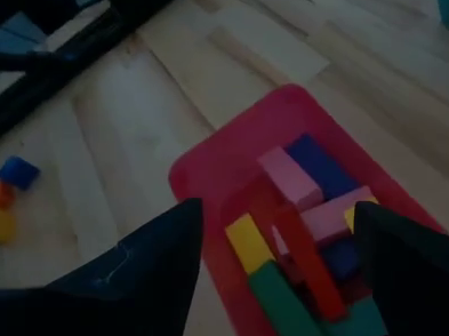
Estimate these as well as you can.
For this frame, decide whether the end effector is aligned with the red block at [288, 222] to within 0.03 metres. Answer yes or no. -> No
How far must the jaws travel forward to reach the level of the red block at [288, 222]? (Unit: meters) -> 0.108 metres
